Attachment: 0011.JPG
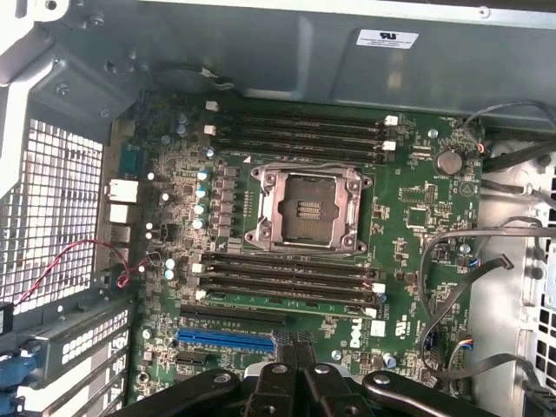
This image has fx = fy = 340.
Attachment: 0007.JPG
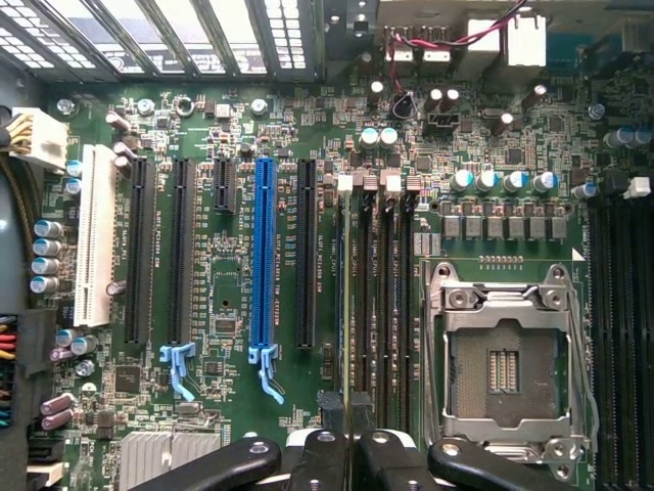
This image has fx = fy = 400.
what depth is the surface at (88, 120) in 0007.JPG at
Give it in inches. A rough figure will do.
8 inches.
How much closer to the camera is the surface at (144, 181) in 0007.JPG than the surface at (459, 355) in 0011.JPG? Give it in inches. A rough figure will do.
4 inches.
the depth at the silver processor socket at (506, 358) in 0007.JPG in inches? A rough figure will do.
8 inches.
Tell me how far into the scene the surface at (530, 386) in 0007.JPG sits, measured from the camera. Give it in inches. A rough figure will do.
8 inches.
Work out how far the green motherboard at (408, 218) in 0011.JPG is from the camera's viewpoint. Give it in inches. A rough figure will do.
11 inches.
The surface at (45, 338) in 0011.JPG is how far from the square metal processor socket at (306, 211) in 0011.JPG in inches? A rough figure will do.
8 inches.
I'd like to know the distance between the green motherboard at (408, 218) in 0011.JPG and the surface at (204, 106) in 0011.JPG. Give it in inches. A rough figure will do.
8 inches.
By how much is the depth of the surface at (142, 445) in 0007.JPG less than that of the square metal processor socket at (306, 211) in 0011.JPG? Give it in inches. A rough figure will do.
4 inches.
